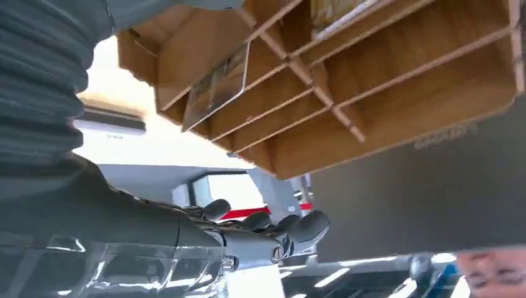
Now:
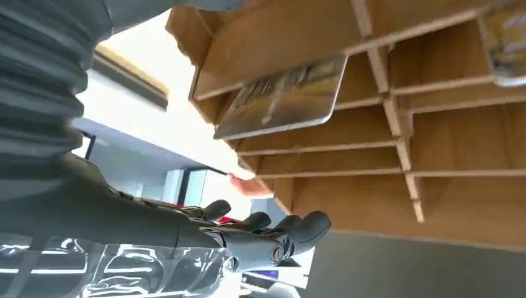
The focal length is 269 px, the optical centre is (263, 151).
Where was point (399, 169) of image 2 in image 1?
[326, 107]
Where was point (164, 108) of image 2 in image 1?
[143, 130]
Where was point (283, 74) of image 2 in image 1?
[214, 70]
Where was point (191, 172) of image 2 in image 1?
[194, 183]
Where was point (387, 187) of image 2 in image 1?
[334, 125]
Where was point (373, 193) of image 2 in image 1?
[326, 133]
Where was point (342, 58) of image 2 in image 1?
[246, 46]
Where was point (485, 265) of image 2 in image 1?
[440, 158]
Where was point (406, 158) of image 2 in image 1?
[326, 97]
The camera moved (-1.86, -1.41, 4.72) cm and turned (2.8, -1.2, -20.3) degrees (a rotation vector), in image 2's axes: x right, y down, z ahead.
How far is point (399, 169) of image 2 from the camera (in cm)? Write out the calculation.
In image 1: (326, 107)
Lens distortion: small
Without the rotation = (326, 107) rotated by (-2.8, 1.2, 20.3) degrees = (341, 145)
Shift in x = 341 − 399 = -58 px
Pixels from centre = 341 − 263 = 78 px
Depth = (focal length × move right − pixels from centre × move ahead) ÷ shift = (269 × (-1.86) − 78 × 4.72) ÷ (-58) = (-500.34 − 368.16) ÷ (-58) = -868.5 ÷ (-58) = 15.0 cm
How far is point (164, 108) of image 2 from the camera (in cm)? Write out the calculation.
In image 1: (143, 130)
Lens distortion: small
Without the rotation = (143, 130) rotated by (-2.8, 1.2, 20.3) degrees = (162, 104)
Shift in y = 104 − 108 = -4 px, too small to triangulate
Estimated depth ≈ 33.0 cm
